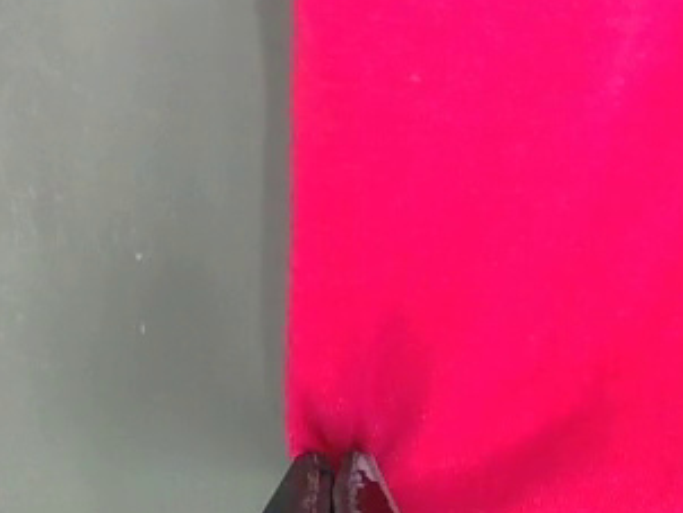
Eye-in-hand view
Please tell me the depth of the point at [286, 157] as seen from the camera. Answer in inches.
5.6
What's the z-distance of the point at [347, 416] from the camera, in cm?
14.2
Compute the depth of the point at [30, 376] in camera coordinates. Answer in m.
0.143
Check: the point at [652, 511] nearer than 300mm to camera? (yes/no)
yes
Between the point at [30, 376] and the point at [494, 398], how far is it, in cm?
7.6
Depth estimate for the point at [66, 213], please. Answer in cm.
14.0
